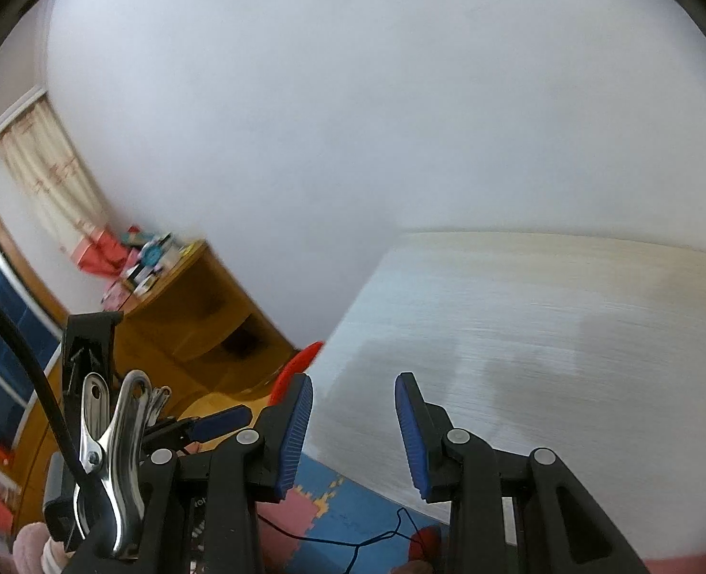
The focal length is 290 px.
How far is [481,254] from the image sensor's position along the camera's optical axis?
15.68 inches

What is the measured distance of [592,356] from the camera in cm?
21.8

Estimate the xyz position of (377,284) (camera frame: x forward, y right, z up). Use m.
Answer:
(0.451, 0.038, 0.004)

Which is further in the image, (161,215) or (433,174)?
(161,215)

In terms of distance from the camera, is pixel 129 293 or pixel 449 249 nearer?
pixel 449 249

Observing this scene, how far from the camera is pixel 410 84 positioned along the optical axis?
0.32 meters

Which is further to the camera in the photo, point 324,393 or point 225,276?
point 225,276

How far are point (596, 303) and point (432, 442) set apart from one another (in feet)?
1.03

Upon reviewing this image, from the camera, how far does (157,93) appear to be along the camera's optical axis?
0.54m

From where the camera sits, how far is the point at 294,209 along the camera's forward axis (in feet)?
2.11

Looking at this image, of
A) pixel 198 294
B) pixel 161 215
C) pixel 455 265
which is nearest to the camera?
pixel 455 265

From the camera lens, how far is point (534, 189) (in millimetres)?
340

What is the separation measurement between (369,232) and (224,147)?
0.40 meters

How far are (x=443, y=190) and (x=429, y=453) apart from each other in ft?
1.39

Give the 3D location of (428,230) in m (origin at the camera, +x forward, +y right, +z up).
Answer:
(0.502, 0.132, 0.101)

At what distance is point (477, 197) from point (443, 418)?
0.40 metres

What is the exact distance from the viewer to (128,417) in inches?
3.22

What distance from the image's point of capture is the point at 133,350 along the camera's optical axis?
49.58 inches

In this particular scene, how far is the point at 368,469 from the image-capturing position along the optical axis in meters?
0.25

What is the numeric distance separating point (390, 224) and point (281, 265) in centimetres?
43.4

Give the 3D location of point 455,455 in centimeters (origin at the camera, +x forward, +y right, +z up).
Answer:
(6.8, 2.8, -4.6)

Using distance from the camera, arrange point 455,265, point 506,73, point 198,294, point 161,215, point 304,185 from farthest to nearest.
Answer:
point 198,294
point 161,215
point 304,185
point 455,265
point 506,73

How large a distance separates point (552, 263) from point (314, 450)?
1.234 ft
